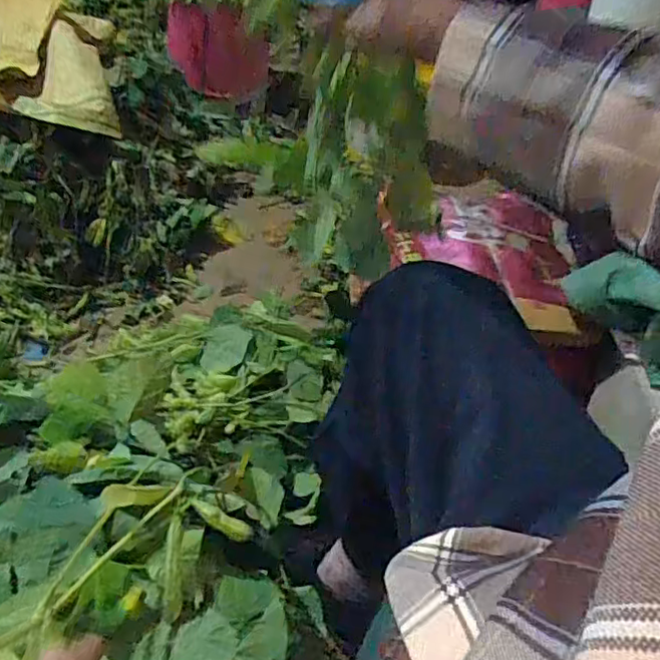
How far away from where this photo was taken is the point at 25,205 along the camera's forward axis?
3.124 ft

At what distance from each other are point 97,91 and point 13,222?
10.07 inches

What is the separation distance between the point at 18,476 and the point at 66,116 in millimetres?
753

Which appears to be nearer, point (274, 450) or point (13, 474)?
point (13, 474)

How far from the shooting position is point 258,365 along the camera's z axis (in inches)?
34.83

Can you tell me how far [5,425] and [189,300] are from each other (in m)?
0.729

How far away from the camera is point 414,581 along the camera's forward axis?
35.7cm

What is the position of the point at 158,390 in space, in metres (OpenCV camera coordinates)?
(-0.247, 0.087, 0.863)

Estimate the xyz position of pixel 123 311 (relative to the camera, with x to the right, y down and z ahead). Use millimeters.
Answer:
(-363, -33, 1049)

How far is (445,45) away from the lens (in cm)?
40.4

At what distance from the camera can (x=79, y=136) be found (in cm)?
97.1

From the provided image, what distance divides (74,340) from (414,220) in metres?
0.624

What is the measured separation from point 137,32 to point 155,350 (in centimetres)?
92.3

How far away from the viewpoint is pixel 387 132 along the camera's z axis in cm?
58.1

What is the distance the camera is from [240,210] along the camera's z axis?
1308mm

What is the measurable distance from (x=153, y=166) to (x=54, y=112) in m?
0.235

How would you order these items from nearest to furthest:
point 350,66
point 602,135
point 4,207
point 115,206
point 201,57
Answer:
point 602,135 → point 350,66 → point 4,207 → point 115,206 → point 201,57

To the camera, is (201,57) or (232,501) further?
(201,57)

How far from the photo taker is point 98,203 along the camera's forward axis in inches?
40.43

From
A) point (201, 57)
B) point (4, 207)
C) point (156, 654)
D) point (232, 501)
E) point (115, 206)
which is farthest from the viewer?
point (201, 57)

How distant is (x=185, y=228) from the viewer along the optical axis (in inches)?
45.92

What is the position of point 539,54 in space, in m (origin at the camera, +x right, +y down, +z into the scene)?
(0.125, -0.166, 0.377)

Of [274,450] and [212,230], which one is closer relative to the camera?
[274,450]
